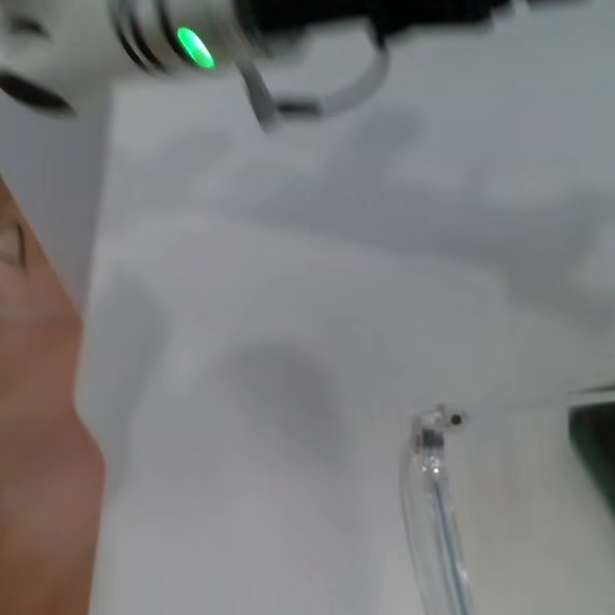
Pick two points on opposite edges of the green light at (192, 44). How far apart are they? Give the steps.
Real size ~ 2.2 cm
Opposite edges: (180, 29), (210, 68)
Apparent size = sqrt((210 - 180)**2 + (68 - 29)**2) = 49 px
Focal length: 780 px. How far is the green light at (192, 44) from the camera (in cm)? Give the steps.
Depth = focal length * real size / apparent size = 780 * 2.2 / 49 = 35.0 cm
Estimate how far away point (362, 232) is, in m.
0.490
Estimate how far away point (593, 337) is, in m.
0.395
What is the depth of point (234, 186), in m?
0.555
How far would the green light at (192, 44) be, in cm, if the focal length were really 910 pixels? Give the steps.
Depth = focal length * real size / apparent size = 910 * 2.2 / 49 = 40.9 cm
